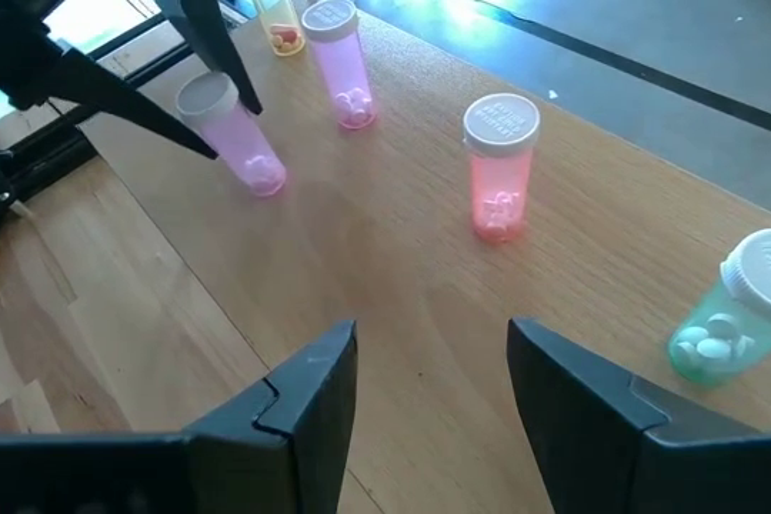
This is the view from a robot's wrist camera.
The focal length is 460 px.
Operator: If this picture were rotated 90 degrees clockwise, which of the green bottle located at [751, 306] or the red bottle located at [500, 164] would be further left?
Robot: the green bottle
Operator: With pixel x increasing to the right, is the green bottle located at [751, 306]'s x-coordinate minus the image centre's x positive or negative?
Robot: positive
Operator: Looking through the camera, which side of the green bottle located at [751, 306] does the red bottle located at [500, 164] sit on, right or left?
Robot: left
